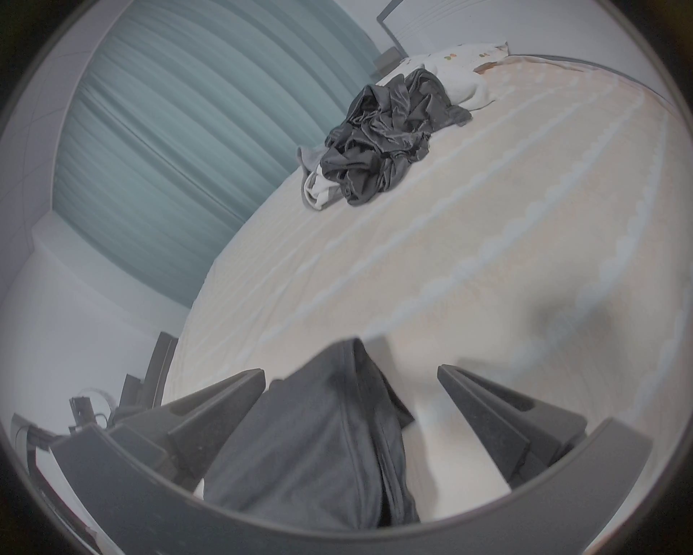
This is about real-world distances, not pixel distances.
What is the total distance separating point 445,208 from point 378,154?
0.477 ft

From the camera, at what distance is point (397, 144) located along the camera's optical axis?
244 mm

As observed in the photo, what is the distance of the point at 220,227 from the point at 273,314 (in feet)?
5.506

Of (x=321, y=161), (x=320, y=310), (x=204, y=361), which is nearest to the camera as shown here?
(x=320, y=310)

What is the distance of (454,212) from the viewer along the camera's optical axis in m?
0.161

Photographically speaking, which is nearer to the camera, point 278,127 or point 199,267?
point 278,127

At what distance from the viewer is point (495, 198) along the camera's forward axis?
0.453 feet

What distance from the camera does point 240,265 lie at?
0.595 m

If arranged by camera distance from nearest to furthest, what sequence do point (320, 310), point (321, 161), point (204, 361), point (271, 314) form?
point (320, 310) → point (321, 161) → point (271, 314) → point (204, 361)

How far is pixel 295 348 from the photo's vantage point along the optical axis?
20.4cm

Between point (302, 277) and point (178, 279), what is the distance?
235.6 centimetres

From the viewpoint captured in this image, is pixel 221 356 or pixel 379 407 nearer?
pixel 379 407

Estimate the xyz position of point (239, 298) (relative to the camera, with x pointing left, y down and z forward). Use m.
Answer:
(0.261, 0.050, 0.420)

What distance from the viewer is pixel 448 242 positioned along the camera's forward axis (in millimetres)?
151

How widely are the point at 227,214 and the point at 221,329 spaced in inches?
55.82

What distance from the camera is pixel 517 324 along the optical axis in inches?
3.49

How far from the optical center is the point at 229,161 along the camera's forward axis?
1138 millimetres

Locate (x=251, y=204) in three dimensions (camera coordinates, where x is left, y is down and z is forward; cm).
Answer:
(80.7, -62.3, 141.8)

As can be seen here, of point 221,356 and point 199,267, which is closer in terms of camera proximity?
point 221,356

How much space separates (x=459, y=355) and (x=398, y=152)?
0.898ft

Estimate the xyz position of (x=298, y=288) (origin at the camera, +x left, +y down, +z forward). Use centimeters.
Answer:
(7.0, 1.4, 26.6)

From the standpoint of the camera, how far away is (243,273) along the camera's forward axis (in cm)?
51.2

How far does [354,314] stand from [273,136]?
59.07 inches
